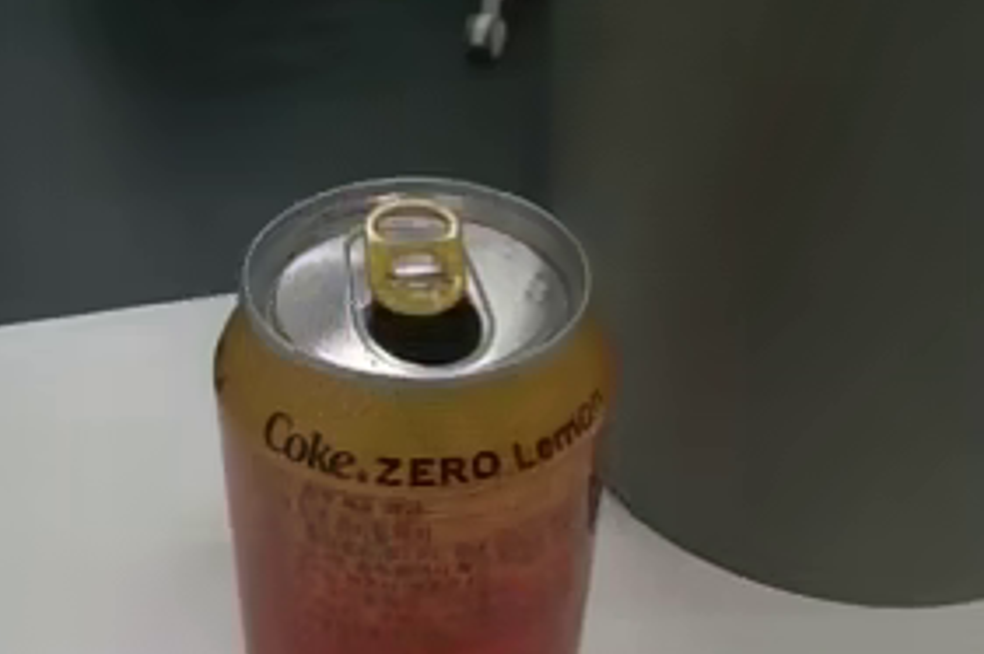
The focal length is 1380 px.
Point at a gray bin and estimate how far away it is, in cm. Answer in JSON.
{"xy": [922, 1], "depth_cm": 22.5}
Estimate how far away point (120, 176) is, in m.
1.78
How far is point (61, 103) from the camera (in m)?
1.91
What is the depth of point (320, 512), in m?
0.21
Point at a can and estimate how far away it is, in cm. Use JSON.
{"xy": [418, 519], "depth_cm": 20.8}
